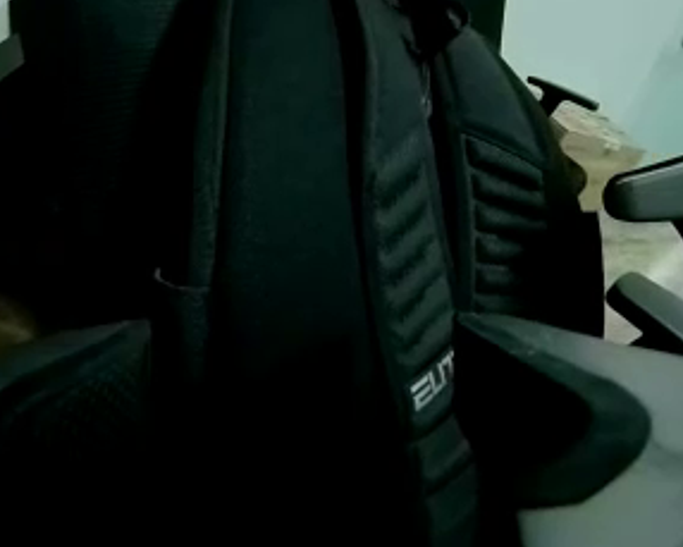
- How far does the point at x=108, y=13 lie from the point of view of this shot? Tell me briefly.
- Around 0.15 m.
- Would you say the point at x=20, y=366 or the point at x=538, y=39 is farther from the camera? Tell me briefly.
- The point at x=538, y=39 is further away.
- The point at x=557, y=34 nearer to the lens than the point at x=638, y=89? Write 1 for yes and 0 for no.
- 1
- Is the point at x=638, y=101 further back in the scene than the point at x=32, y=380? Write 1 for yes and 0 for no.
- 1
